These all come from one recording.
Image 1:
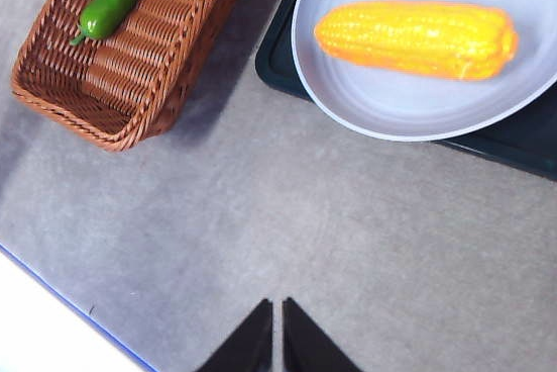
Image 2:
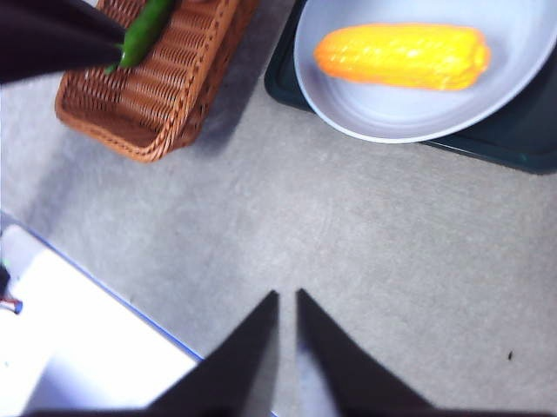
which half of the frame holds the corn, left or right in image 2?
Right
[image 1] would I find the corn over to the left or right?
Right
